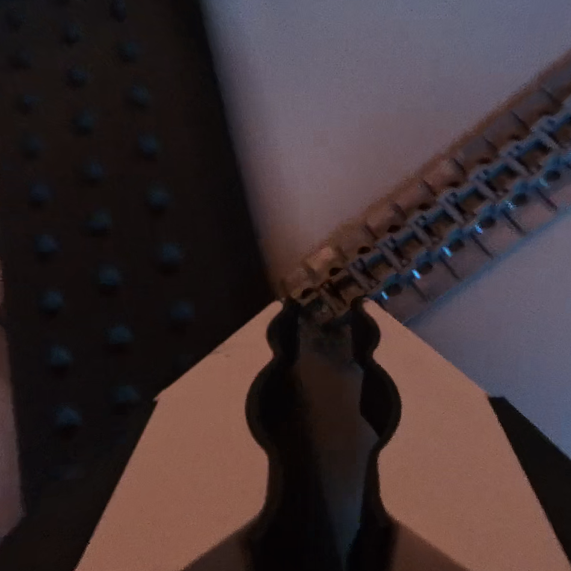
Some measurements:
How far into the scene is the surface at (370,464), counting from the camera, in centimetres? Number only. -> 7.7
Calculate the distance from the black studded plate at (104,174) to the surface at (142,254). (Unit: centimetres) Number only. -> 3.6
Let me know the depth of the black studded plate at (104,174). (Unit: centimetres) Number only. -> 18.8
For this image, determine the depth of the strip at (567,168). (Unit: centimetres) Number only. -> 15.1
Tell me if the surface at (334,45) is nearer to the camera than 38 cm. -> yes
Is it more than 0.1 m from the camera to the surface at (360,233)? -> yes
